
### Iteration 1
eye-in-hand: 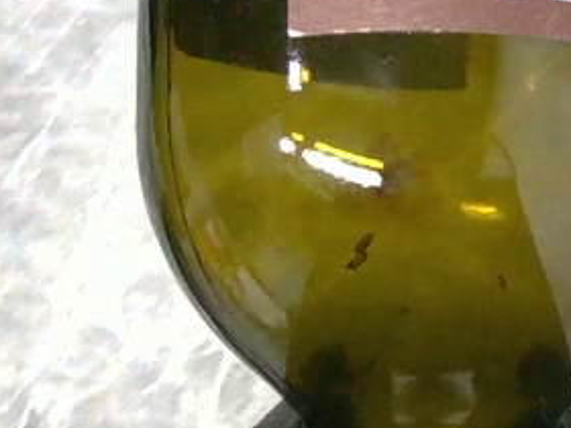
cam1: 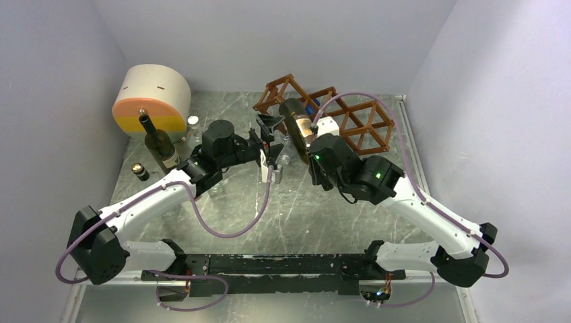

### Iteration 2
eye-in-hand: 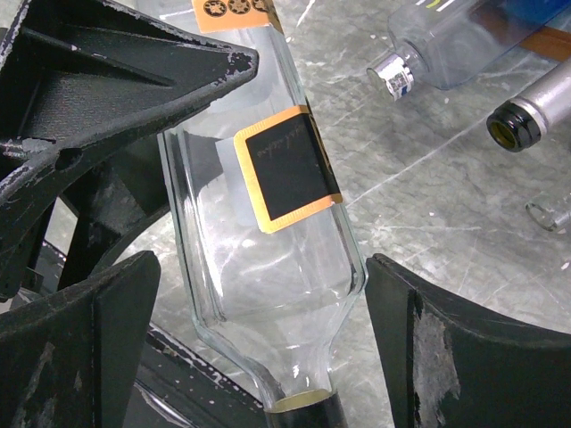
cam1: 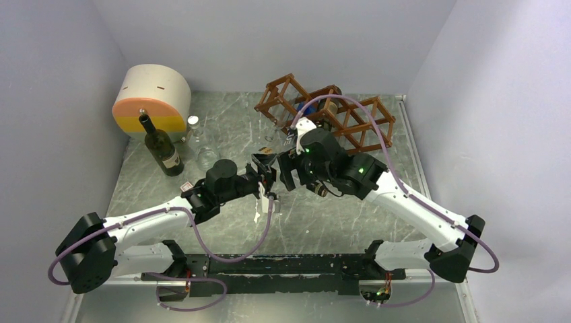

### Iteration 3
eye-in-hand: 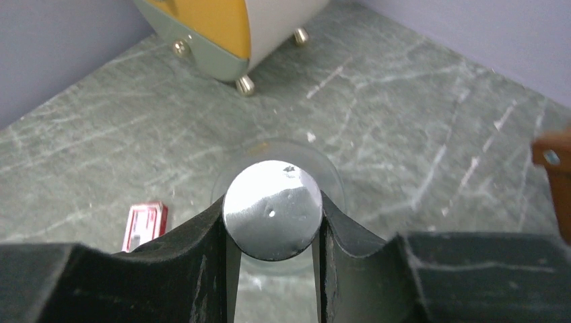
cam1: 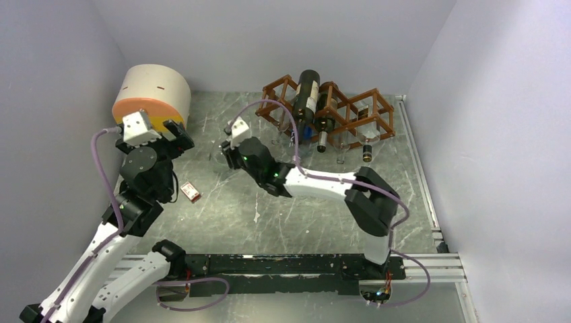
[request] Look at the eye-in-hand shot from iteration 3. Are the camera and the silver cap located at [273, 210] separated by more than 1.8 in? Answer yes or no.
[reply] yes
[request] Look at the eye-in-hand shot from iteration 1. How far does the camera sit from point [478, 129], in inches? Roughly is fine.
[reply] 3
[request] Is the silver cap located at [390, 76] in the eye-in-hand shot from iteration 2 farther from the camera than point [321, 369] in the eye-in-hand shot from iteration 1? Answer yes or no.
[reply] yes
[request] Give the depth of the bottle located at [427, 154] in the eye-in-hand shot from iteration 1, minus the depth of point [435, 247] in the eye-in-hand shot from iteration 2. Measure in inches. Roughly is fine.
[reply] -11
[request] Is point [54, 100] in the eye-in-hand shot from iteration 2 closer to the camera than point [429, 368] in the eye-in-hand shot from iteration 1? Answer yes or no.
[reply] no
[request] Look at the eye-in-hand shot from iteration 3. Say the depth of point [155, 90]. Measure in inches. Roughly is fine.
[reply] 17
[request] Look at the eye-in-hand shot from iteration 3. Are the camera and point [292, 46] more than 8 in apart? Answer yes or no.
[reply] yes
